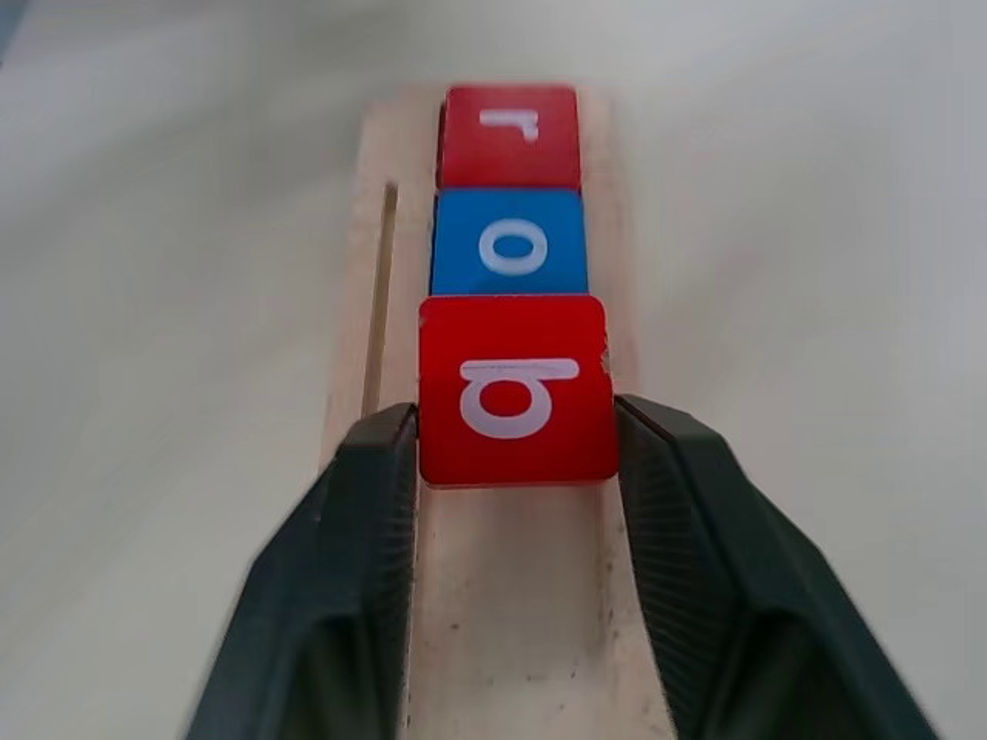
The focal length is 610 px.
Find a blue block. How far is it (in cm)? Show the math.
Location: (505, 242)
Edge pixels: (435, 241), (583, 241)
Apparent span = 583 - 435 = 148 px
Real span ≈ 2.9 cm
Distance = focal length * real span / apparent span = 610 * 2.9 / 148 = 12.0 cm
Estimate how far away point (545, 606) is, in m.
0.10
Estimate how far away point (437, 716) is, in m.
0.10
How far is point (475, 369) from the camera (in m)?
0.10
